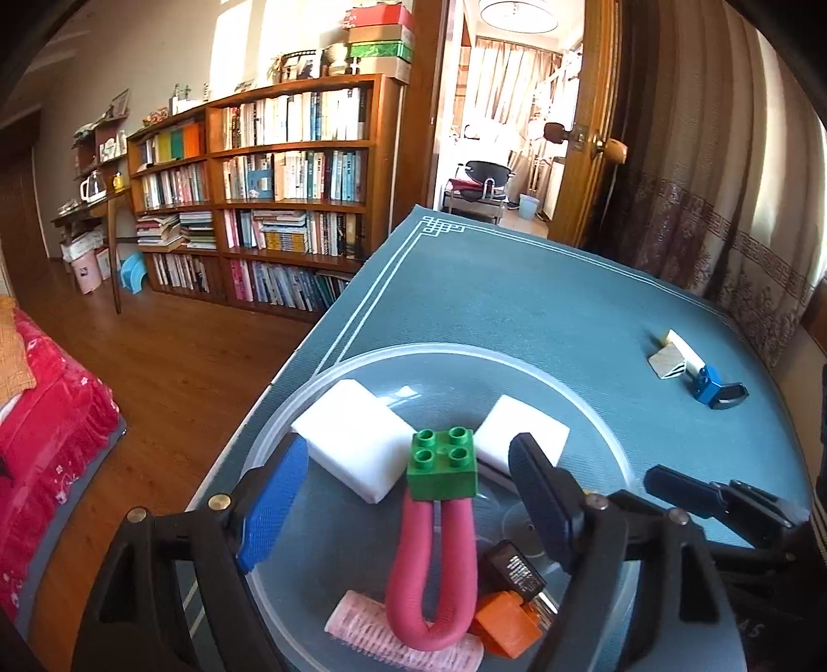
As the crow flies, the bent pink foam curler at pixel (409, 573) to the green brick at pixel (443, 458) is 5 centimeters.
A grasp on the green brick at pixel (443, 458) requires a jaw opening of about 3 centimeters.
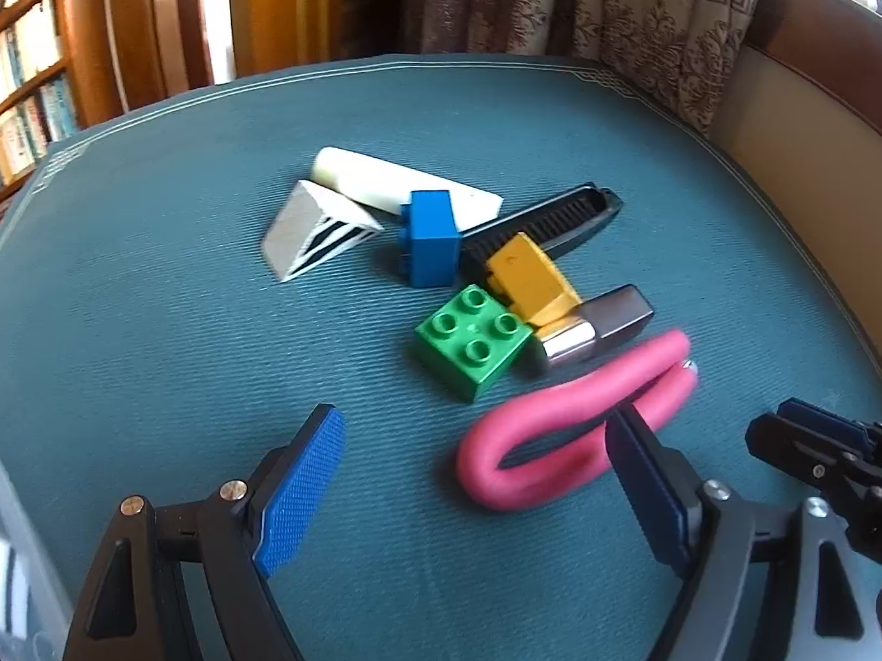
As the crow flies, the green brick at pixel (469, 340) to the bent pink foam curler at pixel (525, 417) is 3 centimeters.
